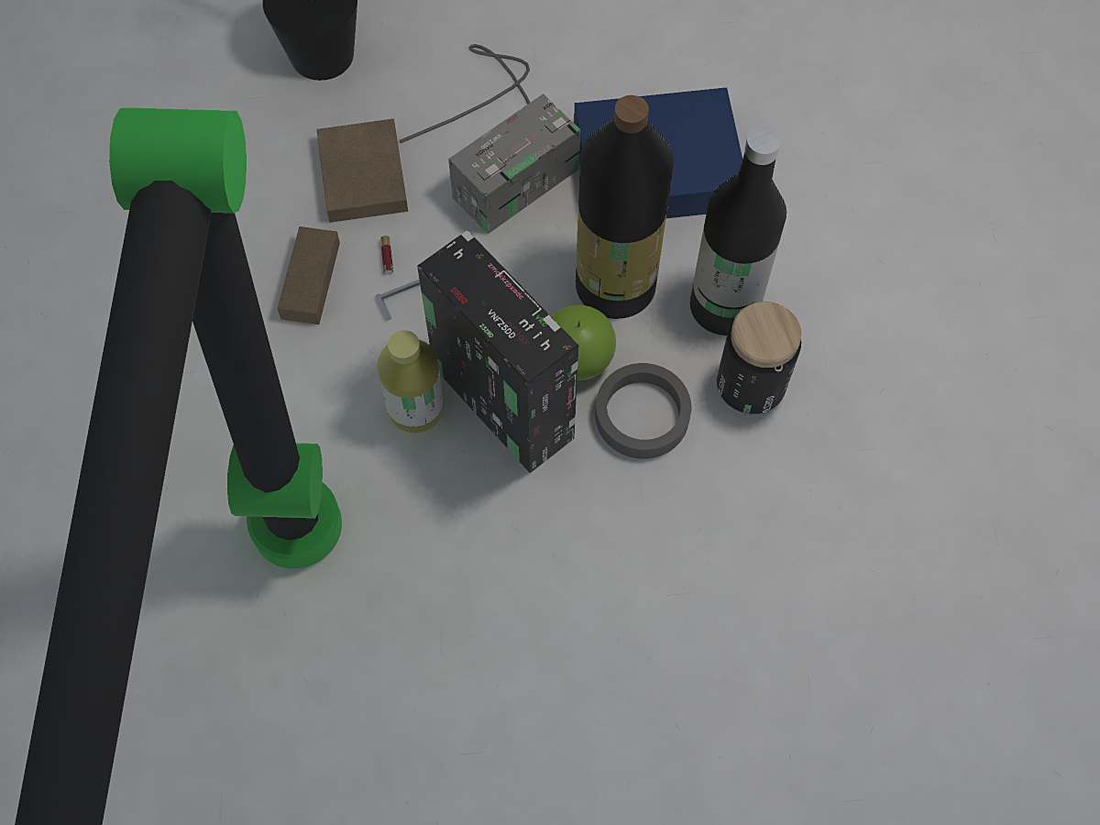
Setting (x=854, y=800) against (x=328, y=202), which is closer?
(x=854, y=800)

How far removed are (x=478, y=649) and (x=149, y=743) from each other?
0.320 m

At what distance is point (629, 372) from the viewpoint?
148.5cm

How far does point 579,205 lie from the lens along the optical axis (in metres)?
1.401

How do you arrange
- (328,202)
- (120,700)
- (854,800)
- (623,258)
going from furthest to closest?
(328,202), (623,258), (854,800), (120,700)

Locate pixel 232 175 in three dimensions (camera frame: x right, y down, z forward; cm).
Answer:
(-21.3, -15.9, 95.9)

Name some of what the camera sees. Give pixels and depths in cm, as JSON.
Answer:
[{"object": "bottle", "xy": [740, 236], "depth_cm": 135.7}]

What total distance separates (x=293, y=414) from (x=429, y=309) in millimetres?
211

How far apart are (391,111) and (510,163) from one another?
202 mm

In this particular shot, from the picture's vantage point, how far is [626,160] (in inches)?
51.30

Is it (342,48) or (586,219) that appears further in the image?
(342,48)

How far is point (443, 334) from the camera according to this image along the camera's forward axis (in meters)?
1.397

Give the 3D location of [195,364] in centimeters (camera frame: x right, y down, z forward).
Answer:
(-37.4, -5.1, 151.4)

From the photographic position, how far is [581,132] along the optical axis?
1.583m

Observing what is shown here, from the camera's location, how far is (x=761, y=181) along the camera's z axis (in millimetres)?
1305

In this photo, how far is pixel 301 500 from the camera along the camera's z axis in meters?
1.293

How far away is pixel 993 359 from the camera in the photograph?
151.9 centimetres

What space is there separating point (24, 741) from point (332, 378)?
46.4cm
